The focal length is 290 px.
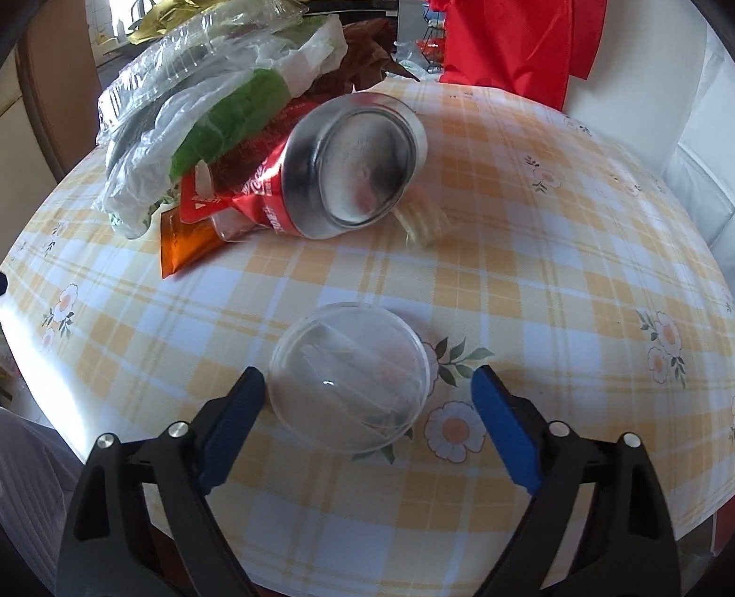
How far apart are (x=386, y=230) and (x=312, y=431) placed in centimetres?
11.9

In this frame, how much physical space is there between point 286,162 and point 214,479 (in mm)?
96

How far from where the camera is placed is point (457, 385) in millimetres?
119

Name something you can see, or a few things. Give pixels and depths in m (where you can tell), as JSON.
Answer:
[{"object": "crushed red can", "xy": [341, 170], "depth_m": 0.092}, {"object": "clear round plastic lid", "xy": [350, 375]}, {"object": "small yellowish scrap", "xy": [422, 223], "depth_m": 0.156}]

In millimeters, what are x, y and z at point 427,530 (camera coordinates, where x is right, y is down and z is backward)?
(23, 91, -85)

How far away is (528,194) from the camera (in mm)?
199

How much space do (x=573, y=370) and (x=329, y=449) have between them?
0.125m

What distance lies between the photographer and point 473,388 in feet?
0.363

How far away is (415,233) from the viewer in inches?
6.09

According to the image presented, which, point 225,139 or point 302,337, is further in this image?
point 302,337

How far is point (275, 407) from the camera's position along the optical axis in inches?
4.48

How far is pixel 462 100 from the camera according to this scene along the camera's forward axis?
1.081 ft

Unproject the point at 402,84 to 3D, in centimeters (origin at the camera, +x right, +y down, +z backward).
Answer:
(5.4, -33.8, -36.4)

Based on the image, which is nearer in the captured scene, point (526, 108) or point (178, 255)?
point (178, 255)

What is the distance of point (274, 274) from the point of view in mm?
152

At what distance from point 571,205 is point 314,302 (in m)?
0.224

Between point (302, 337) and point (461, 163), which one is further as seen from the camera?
point (461, 163)

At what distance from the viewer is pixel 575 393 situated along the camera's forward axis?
0.368 feet
